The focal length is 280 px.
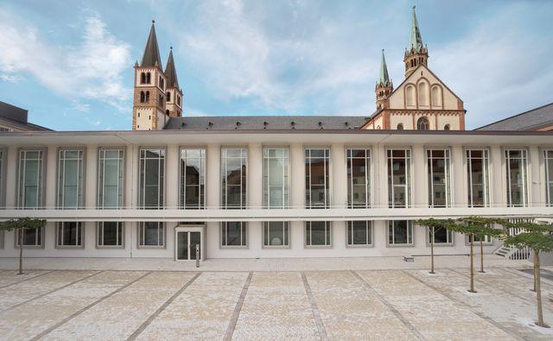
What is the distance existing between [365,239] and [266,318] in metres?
10.5

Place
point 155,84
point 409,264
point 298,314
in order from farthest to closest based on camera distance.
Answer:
point 155,84, point 409,264, point 298,314

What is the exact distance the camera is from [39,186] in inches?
701

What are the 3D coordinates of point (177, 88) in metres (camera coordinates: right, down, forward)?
(-22.73, -18.86, 64.88)

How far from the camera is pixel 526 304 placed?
10023mm

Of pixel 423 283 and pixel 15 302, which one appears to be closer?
pixel 15 302

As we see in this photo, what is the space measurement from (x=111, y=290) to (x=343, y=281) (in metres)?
9.87

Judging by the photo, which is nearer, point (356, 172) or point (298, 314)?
point (298, 314)

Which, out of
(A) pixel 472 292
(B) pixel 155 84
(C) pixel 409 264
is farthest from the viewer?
(B) pixel 155 84

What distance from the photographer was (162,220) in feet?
53.8

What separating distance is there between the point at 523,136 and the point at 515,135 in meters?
0.54

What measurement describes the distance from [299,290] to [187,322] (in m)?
4.73

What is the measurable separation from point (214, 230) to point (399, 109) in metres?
31.7

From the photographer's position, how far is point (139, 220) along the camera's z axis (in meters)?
16.4

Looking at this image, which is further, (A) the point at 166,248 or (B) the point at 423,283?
(A) the point at 166,248

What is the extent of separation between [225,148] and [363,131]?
8371 millimetres

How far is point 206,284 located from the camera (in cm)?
1241

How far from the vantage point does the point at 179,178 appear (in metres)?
17.7

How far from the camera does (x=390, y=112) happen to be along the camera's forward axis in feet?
125

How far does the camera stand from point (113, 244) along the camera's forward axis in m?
17.5

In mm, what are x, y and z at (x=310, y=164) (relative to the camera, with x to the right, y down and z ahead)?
(2153, -382, 17812)

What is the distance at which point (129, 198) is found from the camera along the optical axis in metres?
17.7

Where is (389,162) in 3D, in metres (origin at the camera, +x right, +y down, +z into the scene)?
(7.20, -0.50, 18.03)
